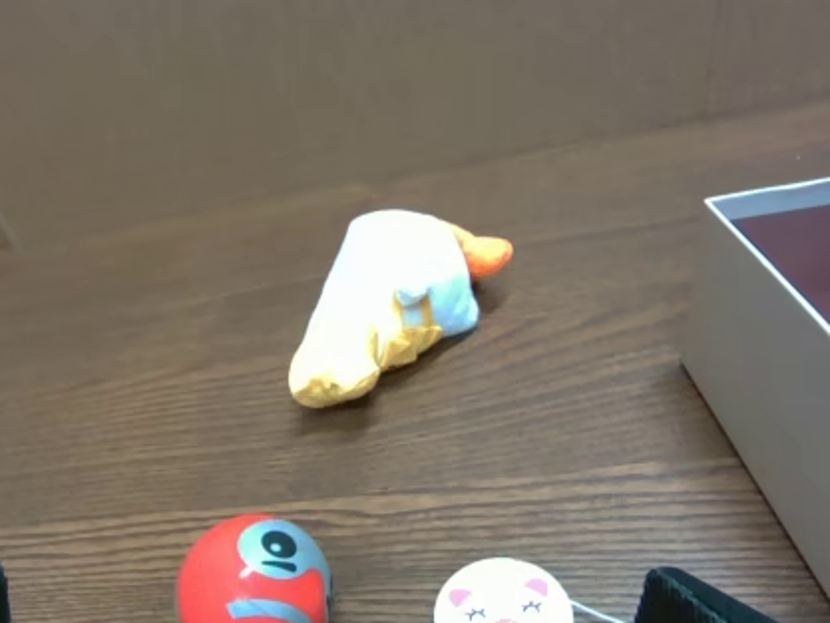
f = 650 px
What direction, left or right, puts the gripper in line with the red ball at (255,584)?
Left, I think.

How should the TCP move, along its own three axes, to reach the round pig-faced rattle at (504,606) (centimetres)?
You'd move 6.7 centimetres to the right, 11.5 centimetres down and 10.5 centimetres forward.

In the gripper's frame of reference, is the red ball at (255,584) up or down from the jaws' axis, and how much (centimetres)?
The gripper's vertical error to the red ball at (255,584), expressed in its own frame, is 9.3 centimetres down.

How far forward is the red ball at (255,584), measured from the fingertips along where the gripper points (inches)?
Close to 3.7 inches.

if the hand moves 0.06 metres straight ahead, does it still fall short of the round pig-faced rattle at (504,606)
yep

